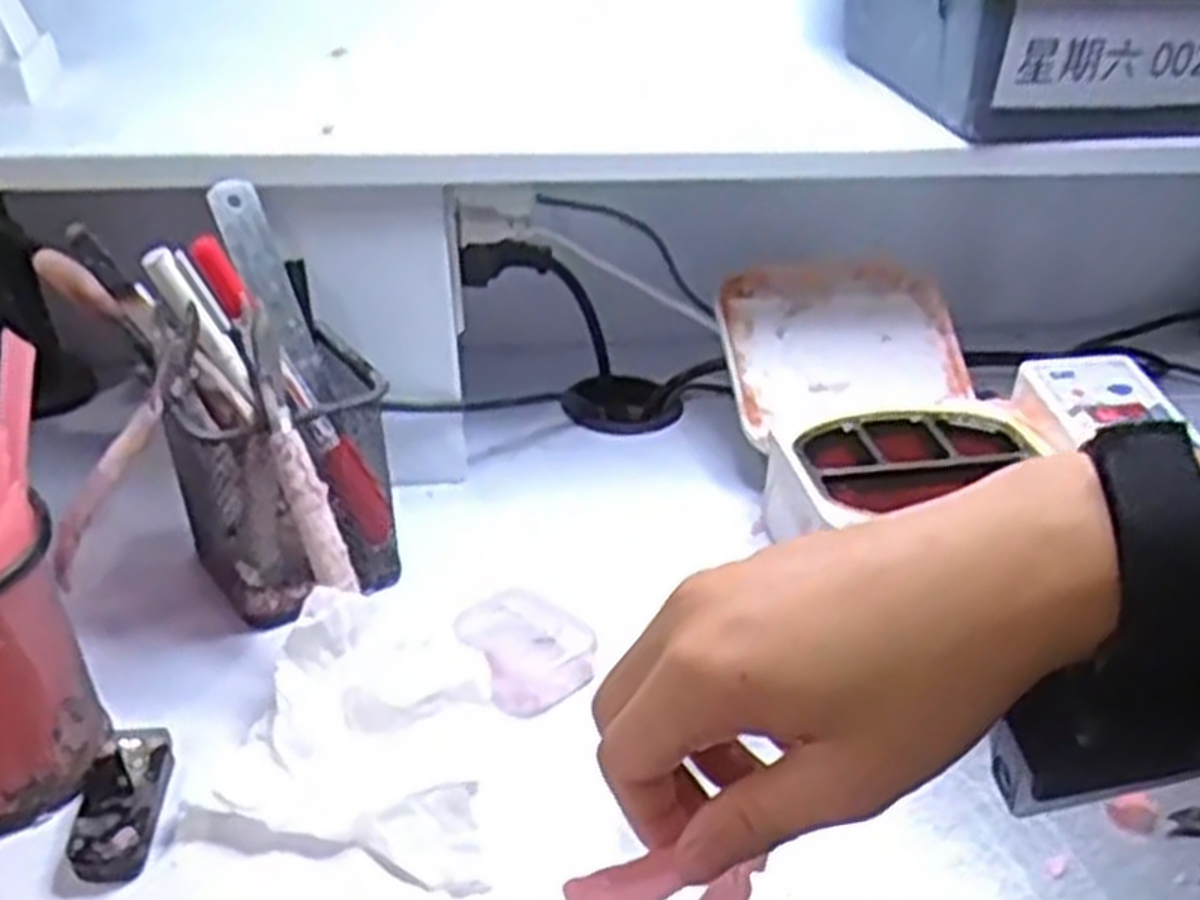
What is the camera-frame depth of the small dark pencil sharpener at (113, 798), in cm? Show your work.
Edges: (142, 729), (97, 886)
Actual size across the line of sight ≈ 5.7 cm
Size in pixels = sqrt((142 - 97)^2 + (886 - 729)^2) = 163 px
Focal length ≈ 1170 px
Distance from the camera = focal length * actual size / size in pixels = 1170 * 5.7 / 163 = 40.9 cm
